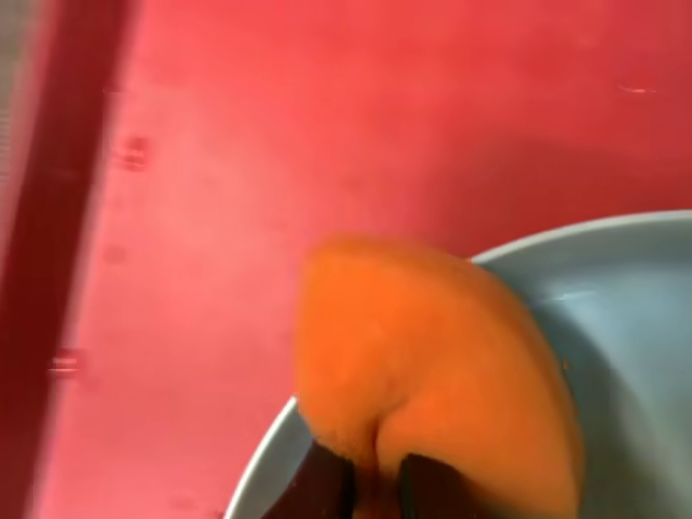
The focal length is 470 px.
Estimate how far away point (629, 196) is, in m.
0.103
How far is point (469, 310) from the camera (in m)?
0.074
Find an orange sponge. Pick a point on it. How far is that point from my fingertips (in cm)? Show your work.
Where the fingertips would meet: pixel (375, 426), depth ≈ 9.5 cm
Orange sponge: pixel (428, 376), depth ≈ 7.3 cm
Ahead = object depth - fingertip depth = 7.3 - 9.5 = -2.2 cm
Right of the fingertips ≈ 0.9 cm
Down from the fingertips ≈ -1.6 cm
Distance = sqrt(ahead^2 + right^2 + down^2) = sqrt((-2.2)^2 + 0.9^2 + (-1.6)^2) = 2.9 cm
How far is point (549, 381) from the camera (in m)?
0.076
